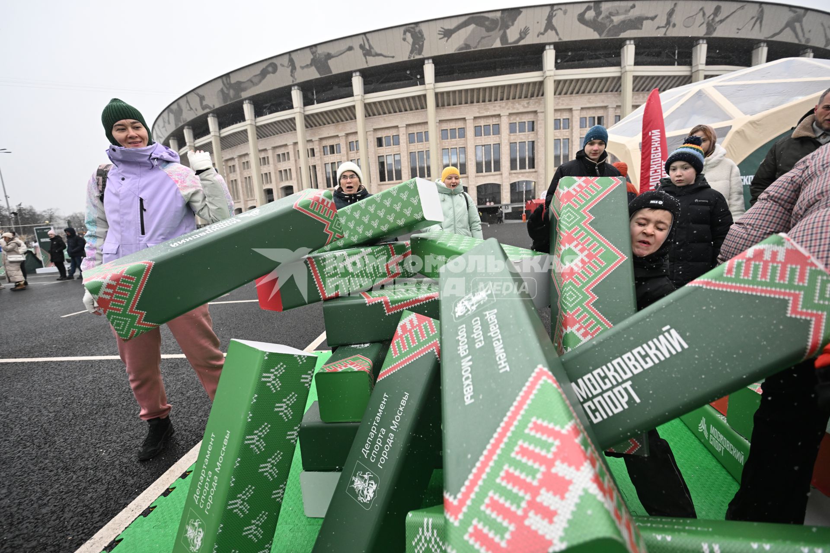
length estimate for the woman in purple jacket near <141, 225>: 1.43 meters
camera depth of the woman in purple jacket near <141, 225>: 1.66 meters
